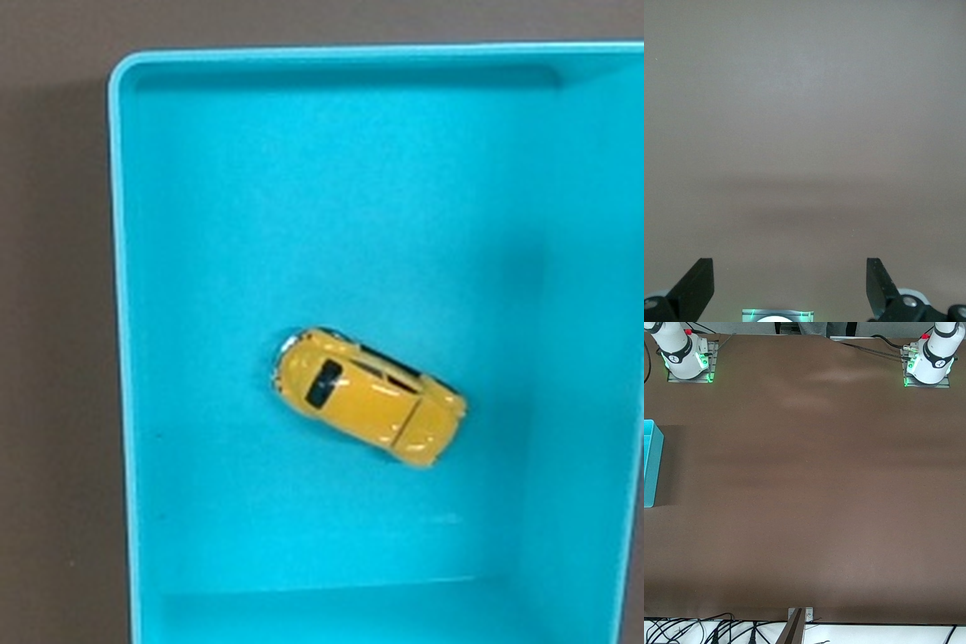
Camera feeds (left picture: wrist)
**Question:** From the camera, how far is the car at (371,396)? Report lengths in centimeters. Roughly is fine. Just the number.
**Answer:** 52

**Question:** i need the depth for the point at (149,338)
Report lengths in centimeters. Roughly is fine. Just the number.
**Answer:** 52

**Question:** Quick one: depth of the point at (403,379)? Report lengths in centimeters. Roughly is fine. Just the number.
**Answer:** 53

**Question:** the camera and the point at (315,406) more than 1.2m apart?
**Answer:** No

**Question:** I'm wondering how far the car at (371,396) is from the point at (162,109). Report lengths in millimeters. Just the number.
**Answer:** 184

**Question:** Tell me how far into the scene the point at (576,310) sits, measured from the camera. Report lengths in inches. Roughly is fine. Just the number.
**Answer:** 21

